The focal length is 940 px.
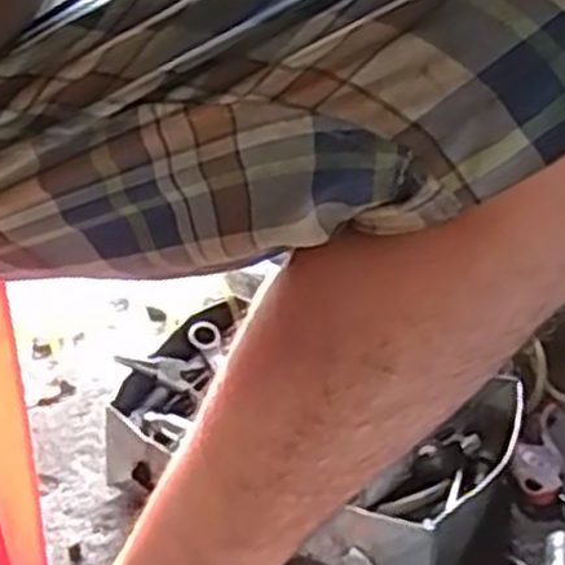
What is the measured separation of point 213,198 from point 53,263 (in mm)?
99

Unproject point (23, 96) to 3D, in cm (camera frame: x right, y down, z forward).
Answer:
(-10.6, -7.6, 38.5)

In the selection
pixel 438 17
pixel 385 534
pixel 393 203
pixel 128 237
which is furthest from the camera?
pixel 385 534

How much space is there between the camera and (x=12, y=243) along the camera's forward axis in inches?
17.16

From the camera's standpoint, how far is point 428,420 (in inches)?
17.37

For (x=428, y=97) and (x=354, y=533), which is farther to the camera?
(x=354, y=533)

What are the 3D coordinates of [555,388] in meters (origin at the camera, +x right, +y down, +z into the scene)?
(0.273, 0.106, 0.947)

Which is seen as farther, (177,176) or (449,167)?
(177,176)

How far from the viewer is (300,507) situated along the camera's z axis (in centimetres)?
46.8

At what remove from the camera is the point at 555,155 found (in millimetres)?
335

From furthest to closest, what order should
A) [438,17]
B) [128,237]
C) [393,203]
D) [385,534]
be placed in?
1. [385,534]
2. [128,237]
3. [393,203]
4. [438,17]

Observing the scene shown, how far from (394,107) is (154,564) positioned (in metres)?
0.30

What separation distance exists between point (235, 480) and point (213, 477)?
0.48 inches

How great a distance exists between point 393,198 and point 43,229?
160mm

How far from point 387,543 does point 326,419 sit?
300mm

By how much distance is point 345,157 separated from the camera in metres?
0.36

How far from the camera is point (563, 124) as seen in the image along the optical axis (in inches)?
12.99

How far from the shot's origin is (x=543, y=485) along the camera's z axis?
2.739 feet

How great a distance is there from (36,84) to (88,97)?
0.02m

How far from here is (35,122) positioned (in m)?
0.40

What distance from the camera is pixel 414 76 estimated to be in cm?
33.9

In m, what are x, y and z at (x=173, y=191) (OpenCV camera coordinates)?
(-0.045, -0.038, 0.395)

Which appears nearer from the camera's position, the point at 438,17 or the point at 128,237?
the point at 438,17
